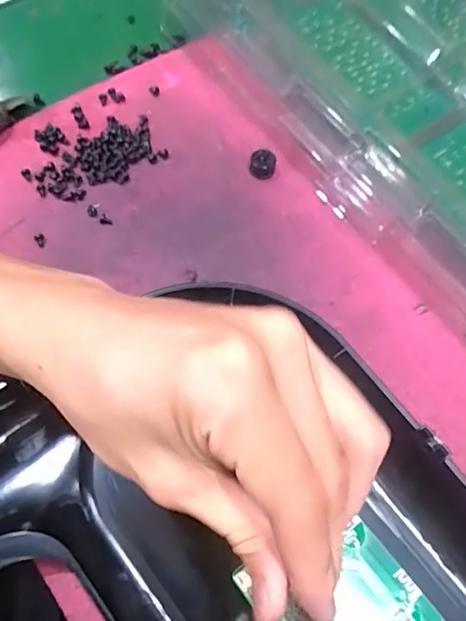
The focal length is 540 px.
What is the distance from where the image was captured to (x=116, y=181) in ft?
1.02

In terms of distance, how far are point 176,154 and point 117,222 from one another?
55mm

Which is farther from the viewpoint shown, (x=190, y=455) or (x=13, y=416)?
(x=13, y=416)

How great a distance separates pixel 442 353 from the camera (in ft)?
0.91

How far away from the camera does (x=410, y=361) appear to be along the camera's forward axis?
276 millimetres

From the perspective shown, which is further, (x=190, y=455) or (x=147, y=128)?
(x=147, y=128)

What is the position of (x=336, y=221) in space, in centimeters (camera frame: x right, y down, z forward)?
(5.7, -4.8, 30.4)

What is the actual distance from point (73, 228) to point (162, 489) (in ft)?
0.58

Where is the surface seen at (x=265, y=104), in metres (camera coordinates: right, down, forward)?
(0.019, -0.117, 0.324)

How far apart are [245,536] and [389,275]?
0.18 meters

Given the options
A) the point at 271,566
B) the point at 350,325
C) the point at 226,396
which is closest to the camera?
the point at 226,396

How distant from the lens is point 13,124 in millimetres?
326

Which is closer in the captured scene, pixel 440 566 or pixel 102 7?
pixel 440 566

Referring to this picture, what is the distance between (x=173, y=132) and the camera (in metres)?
0.33

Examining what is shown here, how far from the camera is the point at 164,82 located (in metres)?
0.34

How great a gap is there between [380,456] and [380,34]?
10.38 inches

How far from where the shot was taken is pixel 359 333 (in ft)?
0.92

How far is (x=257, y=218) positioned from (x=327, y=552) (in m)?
0.20

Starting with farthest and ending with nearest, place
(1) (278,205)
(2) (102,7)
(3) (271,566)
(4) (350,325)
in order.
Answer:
(2) (102,7), (1) (278,205), (4) (350,325), (3) (271,566)

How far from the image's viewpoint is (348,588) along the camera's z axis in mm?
218

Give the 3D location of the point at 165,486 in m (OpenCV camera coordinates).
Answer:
(-0.021, 0.055, 0.163)

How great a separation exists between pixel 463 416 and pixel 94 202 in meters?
0.22

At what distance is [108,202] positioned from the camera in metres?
0.30
